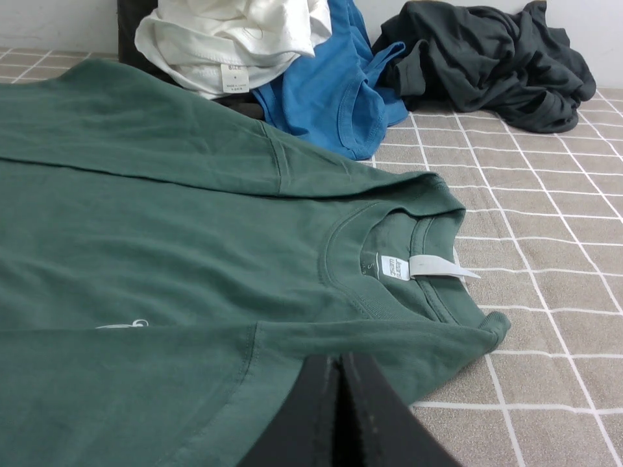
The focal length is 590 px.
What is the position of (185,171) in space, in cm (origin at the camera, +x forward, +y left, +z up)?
(47.2, 10.1, 4.9)

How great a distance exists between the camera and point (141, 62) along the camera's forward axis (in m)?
0.589

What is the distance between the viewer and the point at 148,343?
32.7cm

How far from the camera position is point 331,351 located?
32.3cm

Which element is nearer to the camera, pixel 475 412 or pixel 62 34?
pixel 475 412

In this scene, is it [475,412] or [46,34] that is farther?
[46,34]

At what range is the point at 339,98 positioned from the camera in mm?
537

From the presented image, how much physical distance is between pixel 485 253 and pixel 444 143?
0.183m

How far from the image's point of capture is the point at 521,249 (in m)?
0.420

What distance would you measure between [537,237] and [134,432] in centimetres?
30.8

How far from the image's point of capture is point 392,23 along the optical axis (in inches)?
23.71

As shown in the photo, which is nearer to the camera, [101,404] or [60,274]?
[101,404]

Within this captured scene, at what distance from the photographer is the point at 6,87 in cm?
55.8

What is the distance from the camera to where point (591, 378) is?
1.043 ft

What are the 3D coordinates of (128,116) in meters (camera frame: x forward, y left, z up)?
(0.513, 0.158, 0.101)

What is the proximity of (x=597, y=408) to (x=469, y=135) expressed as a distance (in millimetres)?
341

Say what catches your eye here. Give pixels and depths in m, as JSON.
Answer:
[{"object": "collar", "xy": [344, 251], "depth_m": 0.410}, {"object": "loose neck label", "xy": [437, 265], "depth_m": 0.395}]

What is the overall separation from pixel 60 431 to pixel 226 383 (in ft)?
0.263
